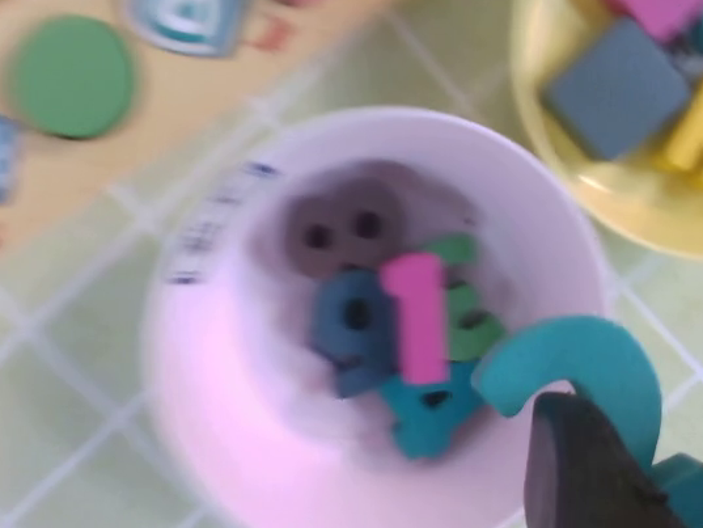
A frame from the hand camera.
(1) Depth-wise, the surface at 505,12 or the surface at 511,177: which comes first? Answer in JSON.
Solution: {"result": "surface at 511,177"}
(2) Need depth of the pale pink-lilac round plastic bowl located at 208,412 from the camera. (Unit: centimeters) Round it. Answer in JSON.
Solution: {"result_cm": 22}
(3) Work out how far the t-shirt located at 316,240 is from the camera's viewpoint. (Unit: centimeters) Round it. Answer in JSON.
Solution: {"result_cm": null}
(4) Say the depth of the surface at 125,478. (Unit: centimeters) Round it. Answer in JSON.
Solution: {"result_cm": 25}
